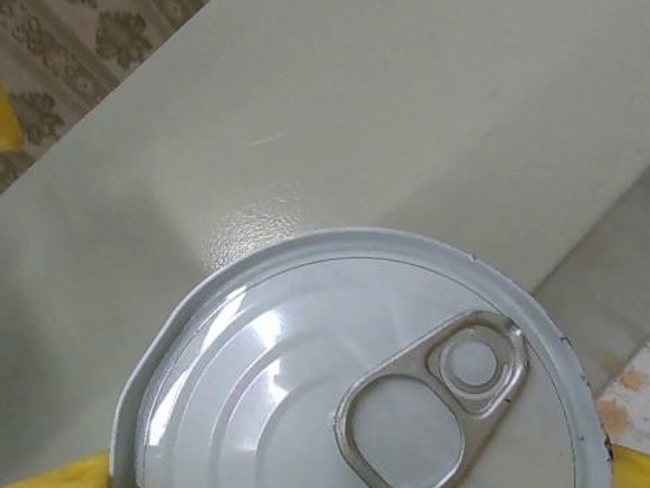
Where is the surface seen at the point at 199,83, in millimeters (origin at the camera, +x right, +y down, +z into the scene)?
(-54, -69, 239)

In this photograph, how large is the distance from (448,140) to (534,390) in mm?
112

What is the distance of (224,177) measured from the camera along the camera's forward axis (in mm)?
207

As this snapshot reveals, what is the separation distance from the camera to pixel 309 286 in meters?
0.093

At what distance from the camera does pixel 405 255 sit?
0.094m

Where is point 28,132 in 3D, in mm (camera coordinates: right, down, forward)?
(-349, -131, 654)

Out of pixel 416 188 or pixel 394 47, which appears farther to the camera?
pixel 394 47

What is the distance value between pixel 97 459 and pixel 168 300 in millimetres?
106

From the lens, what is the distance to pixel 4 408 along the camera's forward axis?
0.635 feet

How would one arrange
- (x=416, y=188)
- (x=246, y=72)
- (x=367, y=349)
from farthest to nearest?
1. (x=246, y=72)
2. (x=416, y=188)
3. (x=367, y=349)

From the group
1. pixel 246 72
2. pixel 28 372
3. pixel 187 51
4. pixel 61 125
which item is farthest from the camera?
pixel 61 125

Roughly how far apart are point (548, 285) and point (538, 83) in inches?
2.71

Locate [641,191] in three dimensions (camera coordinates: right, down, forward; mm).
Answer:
(93, -15, 154)

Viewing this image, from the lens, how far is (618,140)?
153 mm

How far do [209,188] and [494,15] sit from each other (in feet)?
0.399

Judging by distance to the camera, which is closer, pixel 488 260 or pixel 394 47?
pixel 488 260

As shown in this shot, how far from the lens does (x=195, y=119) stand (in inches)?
9.02

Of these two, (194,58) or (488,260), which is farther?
(194,58)

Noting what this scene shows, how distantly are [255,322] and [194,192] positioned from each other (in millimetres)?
128

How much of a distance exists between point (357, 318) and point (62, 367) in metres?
0.146

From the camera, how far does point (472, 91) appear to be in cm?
18.2

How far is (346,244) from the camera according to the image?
0.097 m

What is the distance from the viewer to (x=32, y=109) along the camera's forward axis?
643 mm
